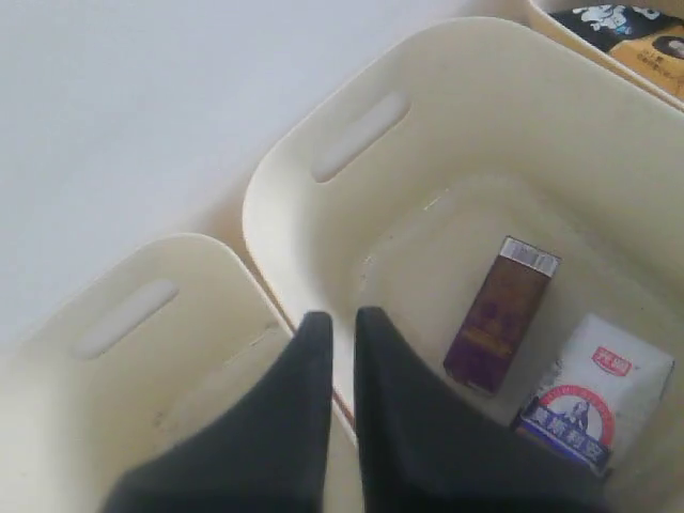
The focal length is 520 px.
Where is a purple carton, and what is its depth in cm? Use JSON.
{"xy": [497, 316], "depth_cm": 30.0}
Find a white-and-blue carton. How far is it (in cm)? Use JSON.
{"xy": [593, 395], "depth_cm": 24.8}
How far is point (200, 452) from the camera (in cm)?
6.3
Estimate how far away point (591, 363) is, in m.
0.259
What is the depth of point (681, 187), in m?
0.227
